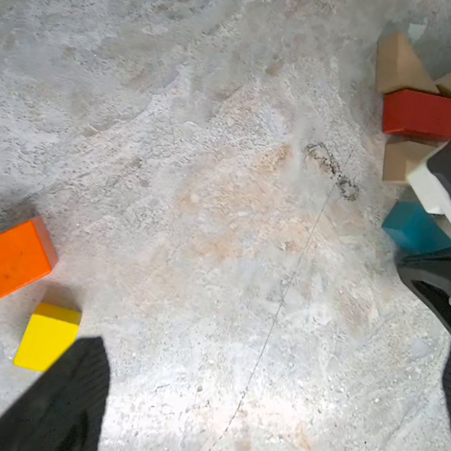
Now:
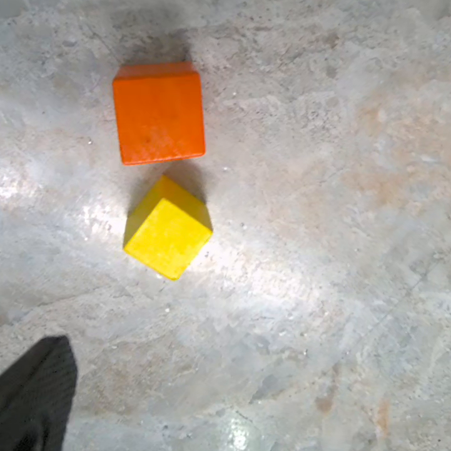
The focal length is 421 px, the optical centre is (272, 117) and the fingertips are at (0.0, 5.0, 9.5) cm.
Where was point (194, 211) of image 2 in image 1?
[63, 316]
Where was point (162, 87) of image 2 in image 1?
[8, 237]
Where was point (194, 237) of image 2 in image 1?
[66, 333]
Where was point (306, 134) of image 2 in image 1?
[142, 231]
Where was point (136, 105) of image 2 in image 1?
out of view
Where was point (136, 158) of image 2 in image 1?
[3, 293]
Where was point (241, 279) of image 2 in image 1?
[130, 361]
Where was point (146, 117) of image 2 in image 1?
[1, 261]
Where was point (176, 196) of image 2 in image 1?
[47, 311]
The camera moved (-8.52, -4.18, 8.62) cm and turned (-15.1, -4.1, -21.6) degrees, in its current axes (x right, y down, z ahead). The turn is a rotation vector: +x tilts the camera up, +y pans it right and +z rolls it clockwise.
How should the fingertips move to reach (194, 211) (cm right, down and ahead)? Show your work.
Same point in image 1: (63, 316)
Lens distortion: small
With the camera's turn undone = (63, 316) rotated by (15.1, 4.1, 21.6) degrees = (77, 116)
Shift in x = 77 - 194 = -117 px
Pixels from centre = 77 - 272 = -195 px
Depth = (focal length × move right - pixels from centre × move ahead) / shift = (421 × (-8.52) - (-195) × 8.62) / (-117) = (-3586.92 - (-1680.9)) / (-117) = -1906.02 / (-117) = 16.3 cm
Right of the camera ≈ -3.0 cm
Down from the camera ≈ 3.4 cm
Offset = (right, down, depth) - fingertips = (-3.0, 3.4, 16.3) - (0.0, 5.0, 9.5) = (-3.0, -1.6, 6.8) cm
Between the fingers? no
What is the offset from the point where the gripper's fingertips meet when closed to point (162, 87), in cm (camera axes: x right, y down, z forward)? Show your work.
Same point in image 1: (8, 237)
Lens distortion: small
With the camera's turn undone = (8, 237) rotated by (15.1, 4.1, 21.6) degrees = (46, 29)
Shift in x = 46 - 162 = -116 px
Pixels from centre = 46 - 272 = -226 px
Depth = (focal length × move right - pixels from centre × move ahead) / shift = (421 × (-8.52) - (-226) × 8.62) / (-116) = (-3586.92 - (-1948.12)) / (-116) = -1638.8 / (-116) = 14.1 cm
Right of the camera = (x - centre x) × depth / focal length = (162 - 272) × 14.1 / 421 = -3.7 cm
Down from the camera = (y - centre y) × depth / focal length = (87 - 117) × 14.1 / 421 = -1.0 cm
Offset = (right, down, depth) - fingertips = (-3.7, -1.0, 14.1) - (0.0, 5.0, 9.5) = (-3.7, -6.0, 4.6) cm
Between the fingers? no
